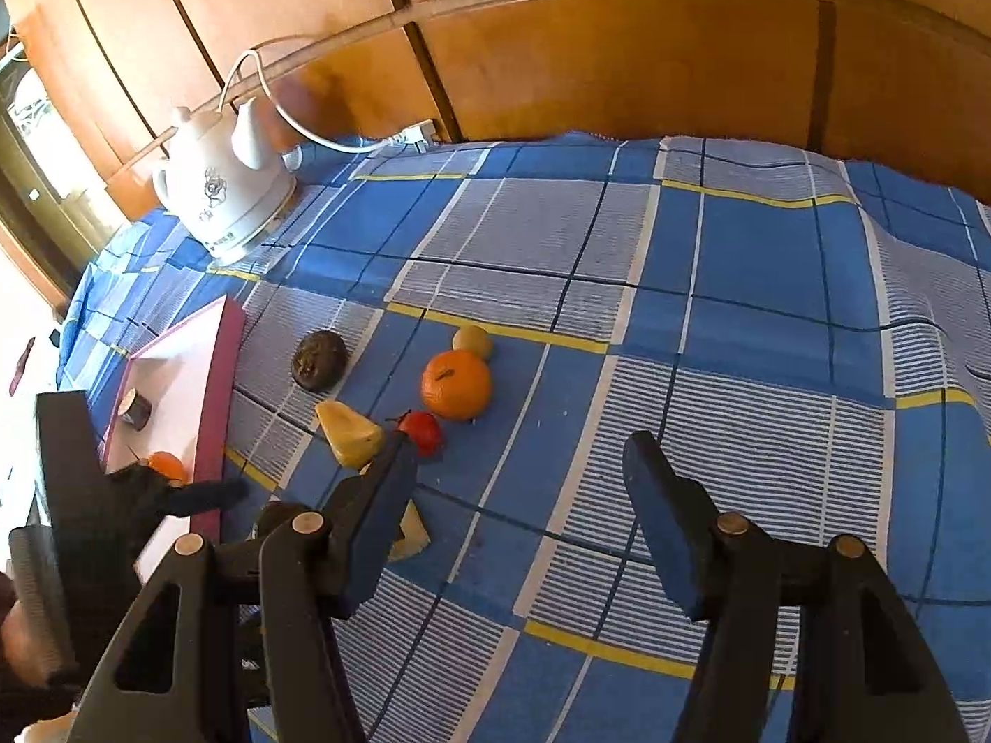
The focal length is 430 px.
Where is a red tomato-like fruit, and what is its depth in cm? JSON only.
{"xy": [421, 426], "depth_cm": 22.3}
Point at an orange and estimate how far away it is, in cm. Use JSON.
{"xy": [456, 388], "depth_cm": 22.2}
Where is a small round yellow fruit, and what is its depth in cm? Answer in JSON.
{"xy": [471, 337], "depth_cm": 25.3}
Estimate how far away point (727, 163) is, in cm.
31.5
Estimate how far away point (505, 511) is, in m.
0.20
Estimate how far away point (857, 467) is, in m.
0.16
